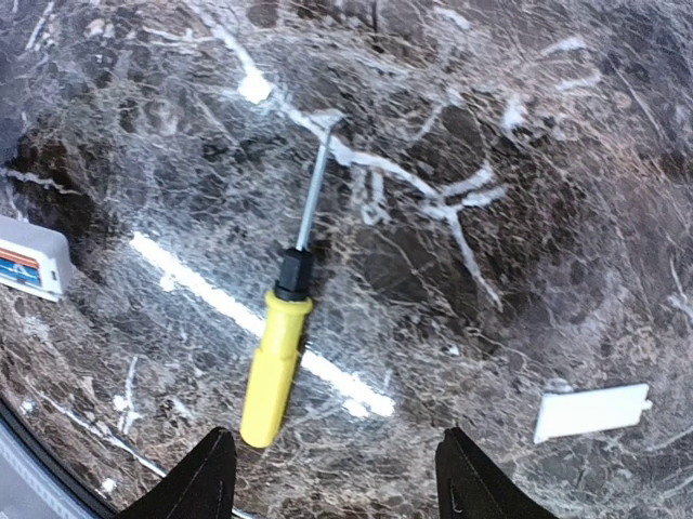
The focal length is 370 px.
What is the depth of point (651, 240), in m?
0.122
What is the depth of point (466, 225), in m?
0.139
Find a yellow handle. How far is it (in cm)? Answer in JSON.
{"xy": [275, 359], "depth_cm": 14.6}
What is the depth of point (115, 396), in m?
0.196
